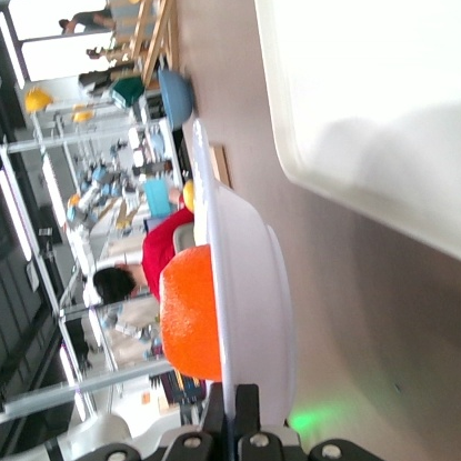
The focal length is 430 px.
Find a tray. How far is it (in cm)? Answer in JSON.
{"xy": [440, 114], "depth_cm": 19.3}
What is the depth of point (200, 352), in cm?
20.4
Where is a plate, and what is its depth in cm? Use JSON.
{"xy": [262, 301], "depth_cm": 16.7}
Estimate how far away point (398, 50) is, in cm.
20.9
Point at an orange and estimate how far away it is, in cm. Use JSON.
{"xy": [189, 313], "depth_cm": 20.5}
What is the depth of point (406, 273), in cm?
26.0
